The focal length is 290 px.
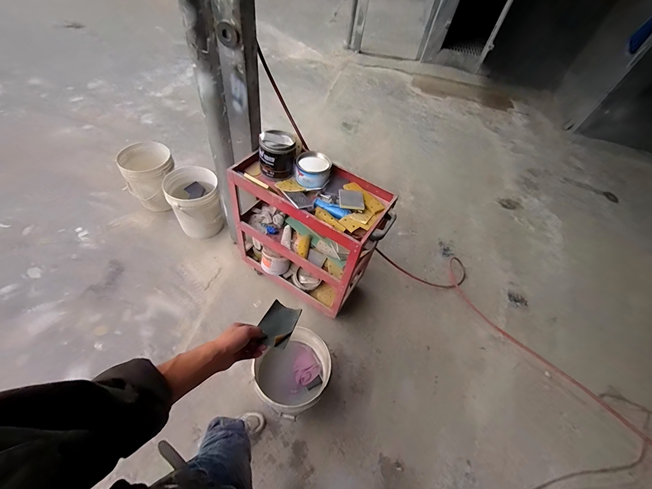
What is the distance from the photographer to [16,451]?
18.1 centimetres

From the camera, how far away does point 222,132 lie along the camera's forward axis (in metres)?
1.267

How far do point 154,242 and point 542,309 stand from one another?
2452mm

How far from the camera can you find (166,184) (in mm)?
1710

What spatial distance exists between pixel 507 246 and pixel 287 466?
6.206 ft

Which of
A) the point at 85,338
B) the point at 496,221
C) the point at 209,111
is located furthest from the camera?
the point at 496,221

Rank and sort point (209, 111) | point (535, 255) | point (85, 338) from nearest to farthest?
1. point (209, 111)
2. point (85, 338)
3. point (535, 255)

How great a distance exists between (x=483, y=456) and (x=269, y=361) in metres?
1.039

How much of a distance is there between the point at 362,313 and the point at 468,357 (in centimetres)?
59.9

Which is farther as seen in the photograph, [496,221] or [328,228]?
[496,221]

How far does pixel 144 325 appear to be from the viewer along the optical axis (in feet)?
4.727

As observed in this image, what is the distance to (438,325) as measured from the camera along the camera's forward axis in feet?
5.361

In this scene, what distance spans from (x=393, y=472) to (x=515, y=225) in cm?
182.3

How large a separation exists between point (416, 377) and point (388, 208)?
892 mm

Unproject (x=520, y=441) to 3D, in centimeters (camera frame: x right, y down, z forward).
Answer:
(90.1, 91.1, 132.5)

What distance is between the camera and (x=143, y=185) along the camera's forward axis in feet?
5.633

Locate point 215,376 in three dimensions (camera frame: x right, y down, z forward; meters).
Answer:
(-0.535, 0.638, 1.385)

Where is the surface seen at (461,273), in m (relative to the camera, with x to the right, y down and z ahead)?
(0.868, 0.188, 1.831)

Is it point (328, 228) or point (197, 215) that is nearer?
point (328, 228)

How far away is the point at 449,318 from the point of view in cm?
164.7

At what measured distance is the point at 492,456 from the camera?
1271 mm

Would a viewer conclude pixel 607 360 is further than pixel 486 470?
Yes

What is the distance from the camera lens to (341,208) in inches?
44.83
